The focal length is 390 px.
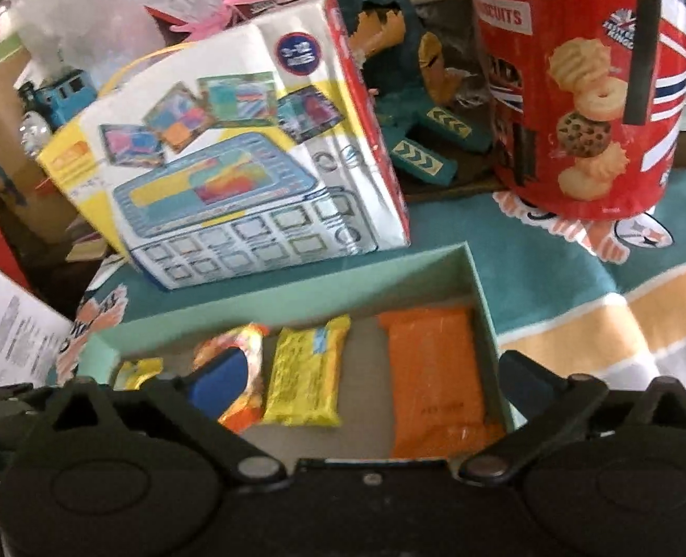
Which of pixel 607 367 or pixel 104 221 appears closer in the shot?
pixel 607 367

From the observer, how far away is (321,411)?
256 mm

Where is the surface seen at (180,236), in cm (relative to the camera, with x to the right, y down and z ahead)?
(-16.5, -4.1, 36.7)

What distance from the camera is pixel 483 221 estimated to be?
34.1cm

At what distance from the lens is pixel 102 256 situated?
556 mm

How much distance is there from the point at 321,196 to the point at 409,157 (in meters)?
0.12

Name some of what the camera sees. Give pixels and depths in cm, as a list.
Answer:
- whole biscuit tin (581, 81): 19.8 cm

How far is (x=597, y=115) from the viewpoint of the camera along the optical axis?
21.0 centimetres

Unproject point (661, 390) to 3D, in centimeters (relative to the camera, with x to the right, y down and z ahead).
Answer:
(7.2, 2.7, 6.4)

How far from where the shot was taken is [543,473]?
5.0 centimetres

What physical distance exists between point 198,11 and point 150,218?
1.448 ft

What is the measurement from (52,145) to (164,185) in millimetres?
132

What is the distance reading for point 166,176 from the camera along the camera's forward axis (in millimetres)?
304

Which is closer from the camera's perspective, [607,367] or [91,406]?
[91,406]

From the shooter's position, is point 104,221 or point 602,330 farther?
point 104,221

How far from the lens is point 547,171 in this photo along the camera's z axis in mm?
275

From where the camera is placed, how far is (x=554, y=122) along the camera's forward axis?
9.40 inches

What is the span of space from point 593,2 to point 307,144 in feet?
0.74
